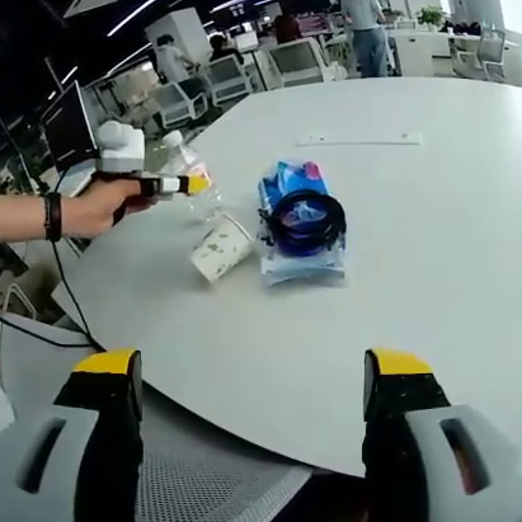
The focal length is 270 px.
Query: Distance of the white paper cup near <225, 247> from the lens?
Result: 14.0 inches
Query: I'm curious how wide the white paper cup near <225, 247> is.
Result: 2.2 inches
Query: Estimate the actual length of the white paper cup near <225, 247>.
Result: 3.2 inches
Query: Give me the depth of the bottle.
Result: 17.5 inches
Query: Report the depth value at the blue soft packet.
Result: 13.3 inches
